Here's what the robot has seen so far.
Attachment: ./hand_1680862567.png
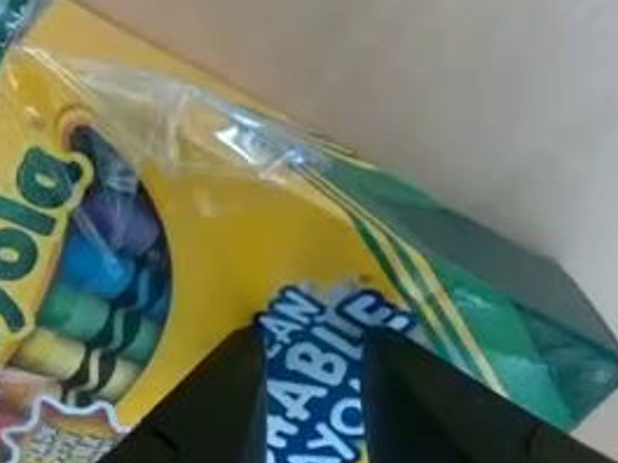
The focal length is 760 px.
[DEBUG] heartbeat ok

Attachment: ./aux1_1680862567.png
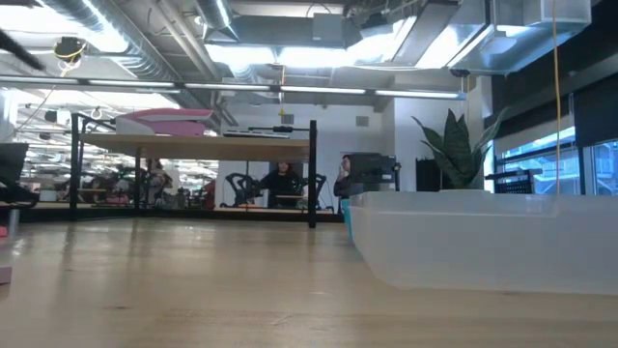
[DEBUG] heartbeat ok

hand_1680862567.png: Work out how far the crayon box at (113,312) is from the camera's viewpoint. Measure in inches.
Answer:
about 4.2 inches
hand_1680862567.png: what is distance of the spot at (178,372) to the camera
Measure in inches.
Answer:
about 4.3 inches
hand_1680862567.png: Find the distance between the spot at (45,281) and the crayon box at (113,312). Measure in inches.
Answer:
about 0.4 inches
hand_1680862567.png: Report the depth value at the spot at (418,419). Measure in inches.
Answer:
about 3.1 inches
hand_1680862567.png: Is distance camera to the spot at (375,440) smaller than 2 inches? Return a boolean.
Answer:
false
